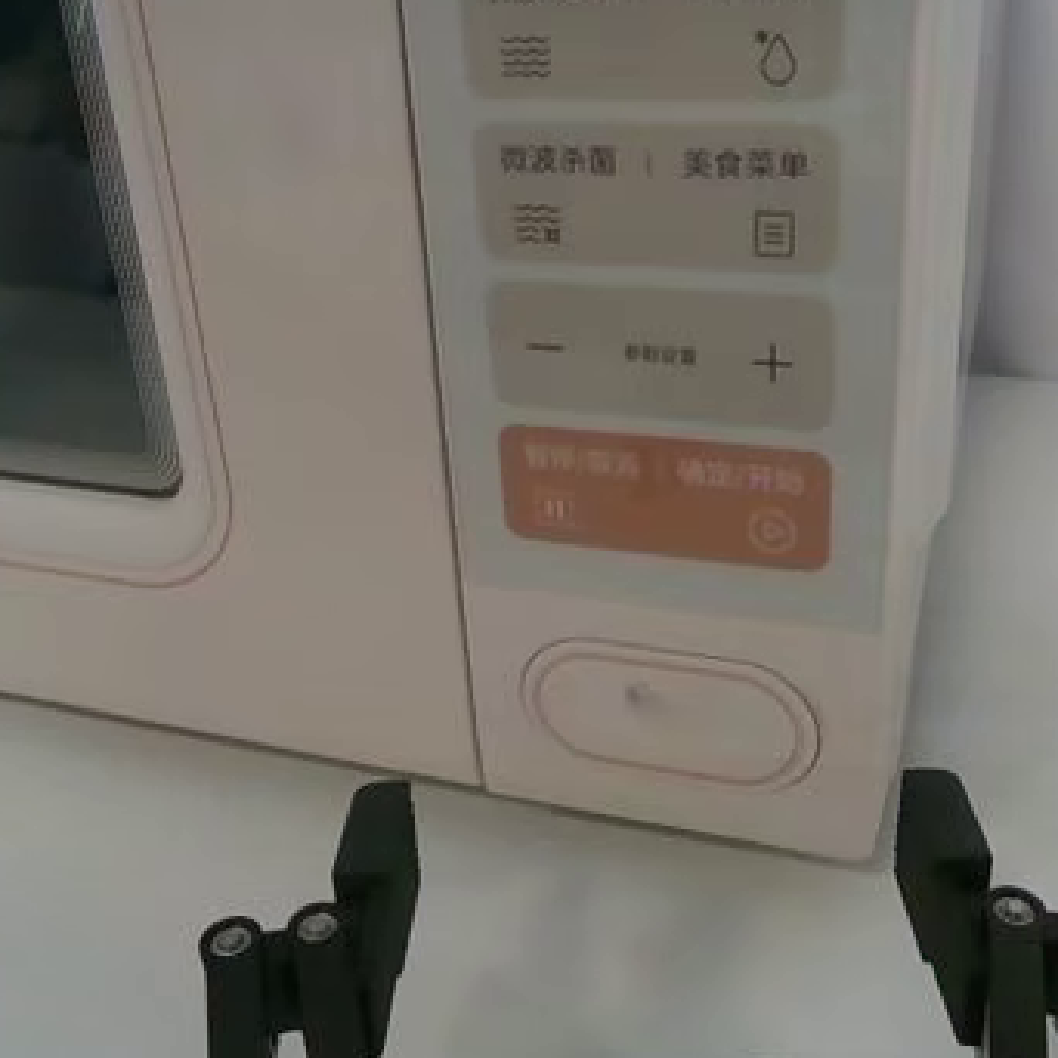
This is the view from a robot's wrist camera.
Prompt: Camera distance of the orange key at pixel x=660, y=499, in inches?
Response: It's roughly 8.1 in from the lens.

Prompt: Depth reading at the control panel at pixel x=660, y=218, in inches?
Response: About 7.4 in.

